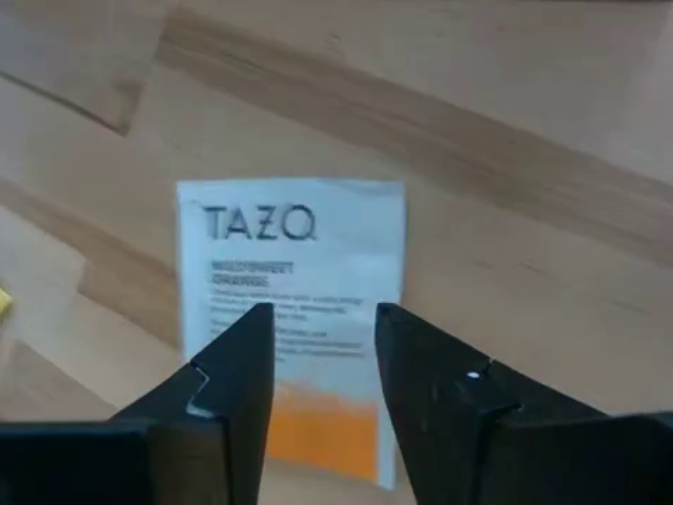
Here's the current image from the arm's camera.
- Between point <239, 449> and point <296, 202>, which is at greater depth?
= point <296, 202>
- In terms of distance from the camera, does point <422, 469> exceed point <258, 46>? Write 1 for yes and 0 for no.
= 0
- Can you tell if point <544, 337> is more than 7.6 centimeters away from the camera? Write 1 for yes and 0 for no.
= 1
